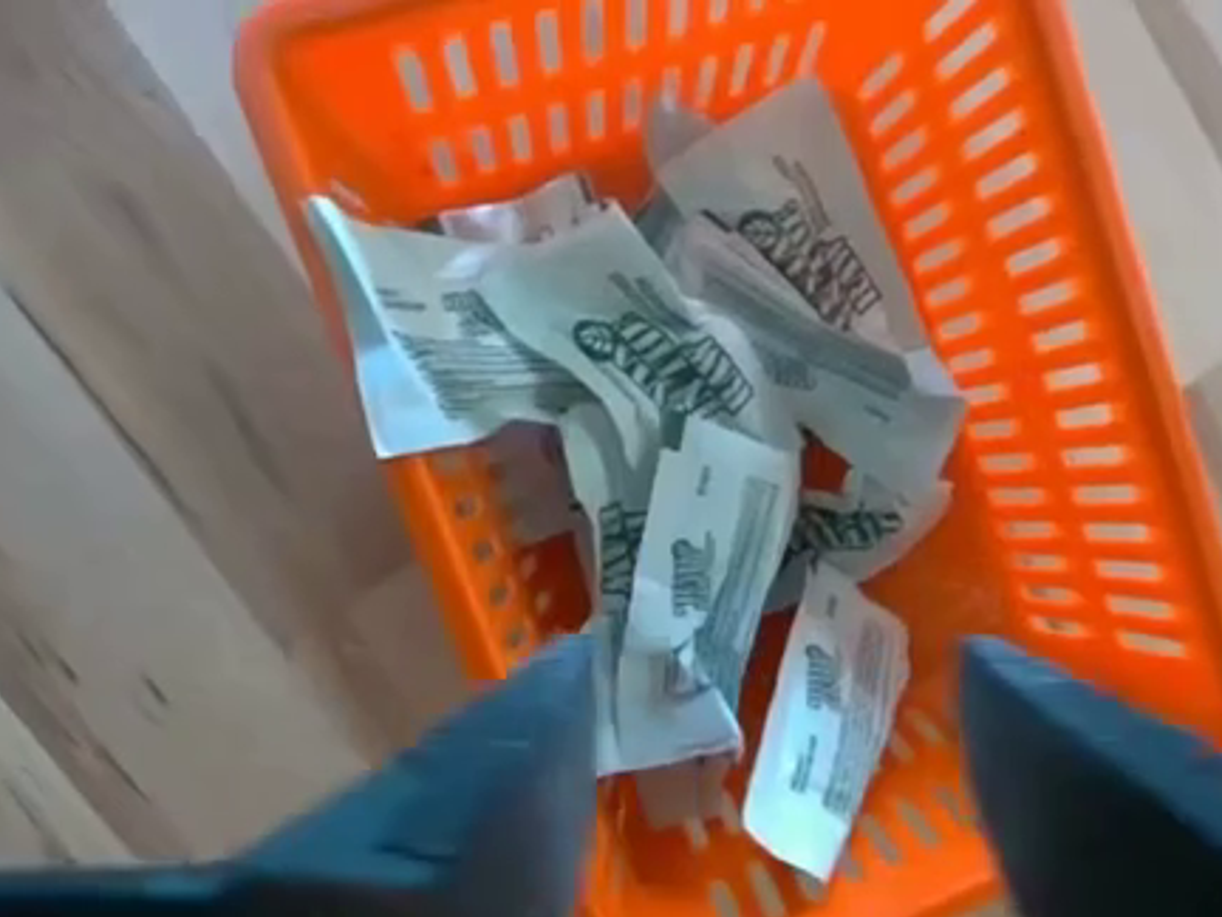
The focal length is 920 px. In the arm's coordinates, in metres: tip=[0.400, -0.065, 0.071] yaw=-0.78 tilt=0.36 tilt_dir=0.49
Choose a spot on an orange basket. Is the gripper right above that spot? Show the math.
Orange basket: at (425, 103)
Where the gripper would land: (726, 616)
Offset right in the image ≈ -0.048 m
Offset up in the image ≈ 0.082 m
Image right, in the arm's axes = (cos(yaw), sin(yaw)) = (cos(-0.78), sin(-0.78)) = (0.711, -0.703)
Image up, in the arm's axes = (-sin(yaw), cos(yaw)) = (0.703, 0.711)
Move = offset right × image right + offset up × image up = -0.048 × (0.711, -0.703) + 0.082 × (0.703, 0.711) = (0.024, 0.092) m
New position = tip + move = (0.400, -0.065) + (0.024, 0.092) = (0.424, 0.027) m
Length of the move = √(0.024² + 0.092²) = 0.095 m
Lined up (within 0.02 m)? 0.095 ≥ 0.02, so no
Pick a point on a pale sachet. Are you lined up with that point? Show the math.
Pale sachet: at (841, 680)
Where the gripper would land: (726, 616)
Offset right in the image ≈ 0.022 m
Offset up in the image ≈ -0.012 m
Image right, in the arm's axes = (cos(yaw), sin(yaw)) = (cos(-0.78), sin(-0.78)) = (0.711, -0.703)
Image up, in the arm's axes = (-sin(yaw), cos(yaw)) = (0.703, 0.711)
Move = offset right × image right + offset up × image up = 0.022 × (0.711, -0.703) + (-0.012) × (0.703, 0.711) = (0.007, -0.024) m
New position = tip + move = (0.400, -0.065) + (0.007, -0.024) = (0.407, -0.089) m
Length of the move = √(0.007² + (-0.024)²) = 0.025 m
Lined up (within 0.02 m)? 0.025 ≥ 0.02, so no
